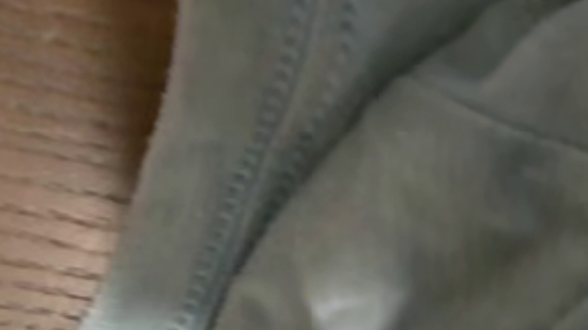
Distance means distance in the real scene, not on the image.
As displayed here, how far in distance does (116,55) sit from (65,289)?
37mm

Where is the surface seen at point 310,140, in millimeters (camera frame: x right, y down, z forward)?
(3, -3, 95)

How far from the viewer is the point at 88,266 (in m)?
0.108

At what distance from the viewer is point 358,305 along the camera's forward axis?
0.303 feet

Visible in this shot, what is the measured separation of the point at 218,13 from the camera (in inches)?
3.49

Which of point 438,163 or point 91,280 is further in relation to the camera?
point 91,280

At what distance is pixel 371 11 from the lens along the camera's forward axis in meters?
0.088

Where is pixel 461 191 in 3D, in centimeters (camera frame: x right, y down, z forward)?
(2.2, 0.3, 8.6)

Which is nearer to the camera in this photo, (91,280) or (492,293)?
(492,293)

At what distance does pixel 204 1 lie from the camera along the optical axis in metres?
0.088

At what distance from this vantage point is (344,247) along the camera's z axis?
0.092m

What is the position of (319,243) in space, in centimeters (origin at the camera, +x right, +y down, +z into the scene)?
(0.4, 1.1, 9.3)

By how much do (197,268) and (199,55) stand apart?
31 millimetres

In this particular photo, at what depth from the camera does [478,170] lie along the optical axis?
0.277ft

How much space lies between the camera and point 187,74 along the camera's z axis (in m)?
0.091

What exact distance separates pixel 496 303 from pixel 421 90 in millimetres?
29

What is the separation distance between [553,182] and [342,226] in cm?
2.8

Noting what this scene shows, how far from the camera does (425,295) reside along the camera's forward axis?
0.090 metres

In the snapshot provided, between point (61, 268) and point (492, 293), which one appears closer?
point (492, 293)

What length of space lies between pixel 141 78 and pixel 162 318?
35mm
